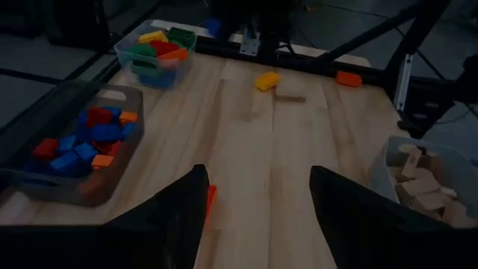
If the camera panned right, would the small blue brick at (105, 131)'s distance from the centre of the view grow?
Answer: yes
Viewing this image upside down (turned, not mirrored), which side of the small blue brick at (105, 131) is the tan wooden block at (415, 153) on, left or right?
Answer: left
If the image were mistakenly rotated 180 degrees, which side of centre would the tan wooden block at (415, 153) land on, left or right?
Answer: left
